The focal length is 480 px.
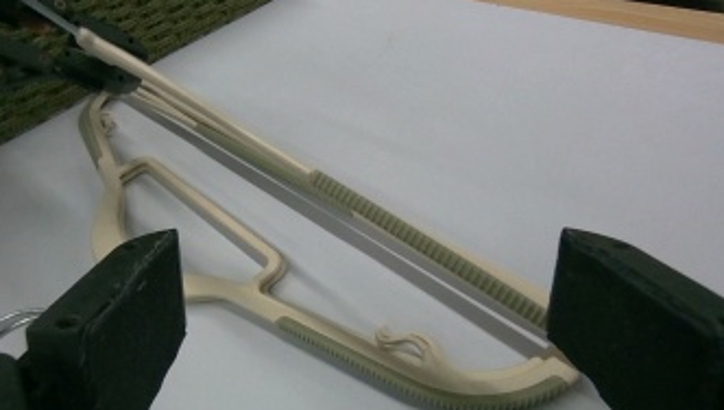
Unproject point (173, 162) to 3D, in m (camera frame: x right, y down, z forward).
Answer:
(-0.133, -0.030, 0.325)

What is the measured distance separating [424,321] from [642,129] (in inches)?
7.40

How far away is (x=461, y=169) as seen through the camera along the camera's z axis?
289 mm

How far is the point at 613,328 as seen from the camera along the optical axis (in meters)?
0.085

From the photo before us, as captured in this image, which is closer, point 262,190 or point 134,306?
point 134,306

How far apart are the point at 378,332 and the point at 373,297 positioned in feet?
0.064

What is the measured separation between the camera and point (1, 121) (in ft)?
1.177

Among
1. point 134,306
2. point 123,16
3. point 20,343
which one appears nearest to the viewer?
point 134,306

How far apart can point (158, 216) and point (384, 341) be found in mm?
165

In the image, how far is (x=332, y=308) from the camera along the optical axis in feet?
0.742

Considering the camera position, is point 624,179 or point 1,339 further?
point 624,179

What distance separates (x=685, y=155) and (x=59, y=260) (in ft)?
1.191

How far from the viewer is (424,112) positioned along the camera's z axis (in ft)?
1.100

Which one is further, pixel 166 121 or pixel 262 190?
pixel 166 121

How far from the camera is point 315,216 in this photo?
0.272m

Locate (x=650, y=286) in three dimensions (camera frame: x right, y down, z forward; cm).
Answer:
(4.6, 1.3, 7.8)

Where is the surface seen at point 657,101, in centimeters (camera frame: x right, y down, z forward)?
(18.5, -6.5, 31.6)

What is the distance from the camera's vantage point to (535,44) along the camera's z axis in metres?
0.384

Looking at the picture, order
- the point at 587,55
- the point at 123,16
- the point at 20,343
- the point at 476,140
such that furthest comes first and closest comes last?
1. the point at 123,16
2. the point at 587,55
3. the point at 476,140
4. the point at 20,343

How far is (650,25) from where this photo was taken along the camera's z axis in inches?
16.58

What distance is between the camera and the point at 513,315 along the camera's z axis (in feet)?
0.708

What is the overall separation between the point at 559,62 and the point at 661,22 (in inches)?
5.10

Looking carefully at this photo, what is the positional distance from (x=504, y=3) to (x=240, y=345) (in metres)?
0.426
